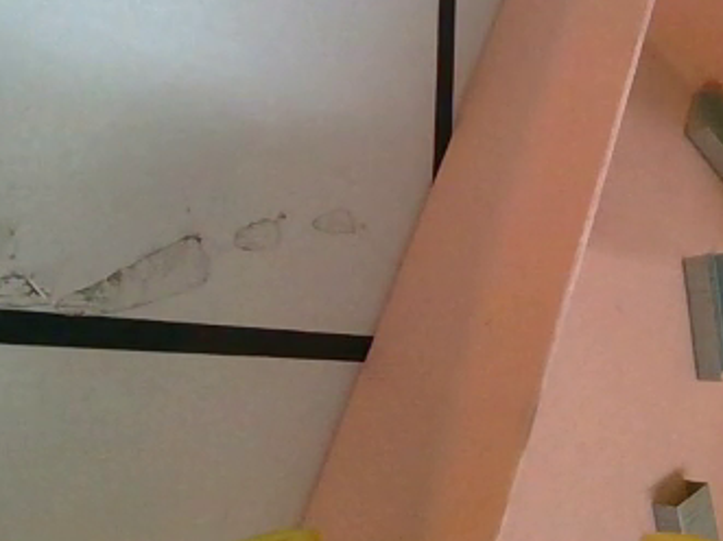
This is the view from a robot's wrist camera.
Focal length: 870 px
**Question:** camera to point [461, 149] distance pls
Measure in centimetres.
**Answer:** 14.0 centimetres

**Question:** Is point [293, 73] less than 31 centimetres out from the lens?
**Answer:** Yep

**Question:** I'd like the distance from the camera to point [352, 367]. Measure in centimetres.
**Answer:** 13.1 centimetres

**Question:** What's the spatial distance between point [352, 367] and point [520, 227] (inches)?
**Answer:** 1.3 inches

